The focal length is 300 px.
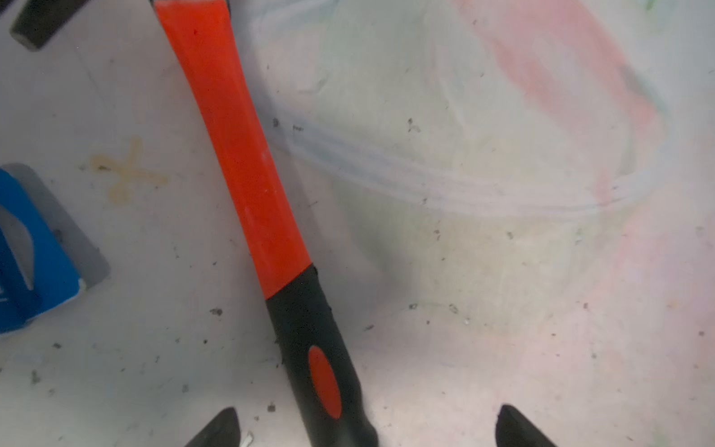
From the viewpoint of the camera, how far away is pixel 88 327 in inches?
3.98

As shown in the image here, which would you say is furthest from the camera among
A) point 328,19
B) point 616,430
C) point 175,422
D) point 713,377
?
point 713,377

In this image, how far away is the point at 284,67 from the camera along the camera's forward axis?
0.421 feet

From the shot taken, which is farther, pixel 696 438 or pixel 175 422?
pixel 696 438

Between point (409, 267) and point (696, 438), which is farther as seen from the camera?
point (696, 438)

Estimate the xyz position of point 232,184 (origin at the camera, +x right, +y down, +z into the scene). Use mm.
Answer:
(-43, -12, 107)

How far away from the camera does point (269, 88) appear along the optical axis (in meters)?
0.13

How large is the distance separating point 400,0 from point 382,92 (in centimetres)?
4.4

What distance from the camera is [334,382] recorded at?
106 millimetres

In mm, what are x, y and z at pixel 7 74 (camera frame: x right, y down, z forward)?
(-112, -45, 104)

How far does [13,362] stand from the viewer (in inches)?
3.75

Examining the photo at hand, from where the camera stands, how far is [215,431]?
80mm

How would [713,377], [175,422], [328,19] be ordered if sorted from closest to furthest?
[175,422] < [328,19] < [713,377]

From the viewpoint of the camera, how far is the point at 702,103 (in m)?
0.21

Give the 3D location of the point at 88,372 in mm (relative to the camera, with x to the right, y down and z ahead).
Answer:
(-88, 46, 100)

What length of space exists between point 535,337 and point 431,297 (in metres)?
0.06

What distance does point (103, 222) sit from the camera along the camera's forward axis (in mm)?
106

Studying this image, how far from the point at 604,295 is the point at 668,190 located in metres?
0.09

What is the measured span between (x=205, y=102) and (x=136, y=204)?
0.04m

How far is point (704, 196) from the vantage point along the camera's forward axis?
198mm

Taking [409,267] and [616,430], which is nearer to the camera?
[409,267]

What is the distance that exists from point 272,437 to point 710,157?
313 mm

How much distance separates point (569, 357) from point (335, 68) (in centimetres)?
17.9
